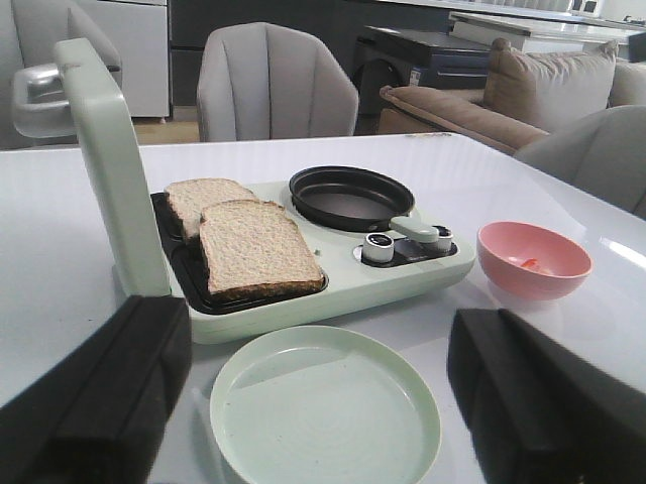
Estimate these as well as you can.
Which has the lower depth value, pixel (270, 63) or pixel (504, 338)?
The closer one is pixel (504, 338).

Which has the lower depth value, pixel (502, 138) or pixel (310, 405)?
The closer one is pixel (310, 405).

Which has the lower depth value, pixel (28, 255) or pixel (610, 98)?
The closer one is pixel (28, 255).

Measure the straight-line distance from pixel (28, 255) to pixel (270, 63).
Around 105.4 centimetres, point to point.

